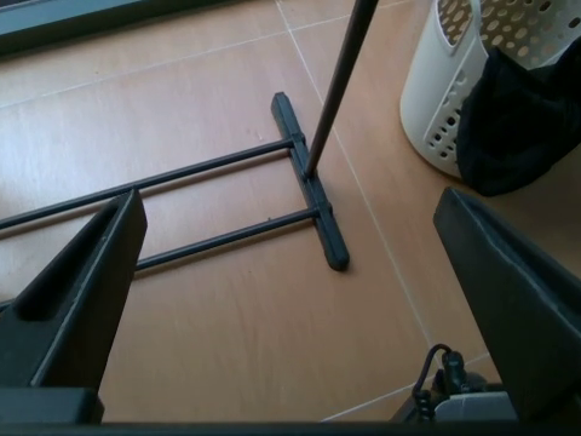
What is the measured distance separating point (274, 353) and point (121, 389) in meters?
0.275

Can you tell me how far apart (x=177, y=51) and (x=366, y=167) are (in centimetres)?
52.6

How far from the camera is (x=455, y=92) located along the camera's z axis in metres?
0.655

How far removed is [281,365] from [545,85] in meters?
0.594

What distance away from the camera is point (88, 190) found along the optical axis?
0.793m

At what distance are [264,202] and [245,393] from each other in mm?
360

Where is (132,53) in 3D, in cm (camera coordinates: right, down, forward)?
(-37.7, -39.2, 91.8)

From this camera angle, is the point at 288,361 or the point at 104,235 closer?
the point at 104,235

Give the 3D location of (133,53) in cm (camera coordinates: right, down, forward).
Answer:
(-37.4, -39.2, 91.8)

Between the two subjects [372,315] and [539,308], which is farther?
[372,315]

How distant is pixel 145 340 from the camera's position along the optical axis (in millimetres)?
702

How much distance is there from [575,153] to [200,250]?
0.861 meters

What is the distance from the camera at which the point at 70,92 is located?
0.869 meters

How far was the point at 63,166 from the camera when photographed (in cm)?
80.6

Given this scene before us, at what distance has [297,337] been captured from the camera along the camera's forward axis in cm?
72.5

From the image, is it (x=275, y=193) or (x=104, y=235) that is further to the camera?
(x=275, y=193)

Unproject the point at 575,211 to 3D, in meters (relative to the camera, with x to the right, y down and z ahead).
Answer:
(0.604, -0.014, 0.875)

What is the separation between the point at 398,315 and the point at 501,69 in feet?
1.451

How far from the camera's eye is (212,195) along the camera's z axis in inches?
31.75

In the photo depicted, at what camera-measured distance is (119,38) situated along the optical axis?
0.930 metres

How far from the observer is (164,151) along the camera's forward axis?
83.4cm
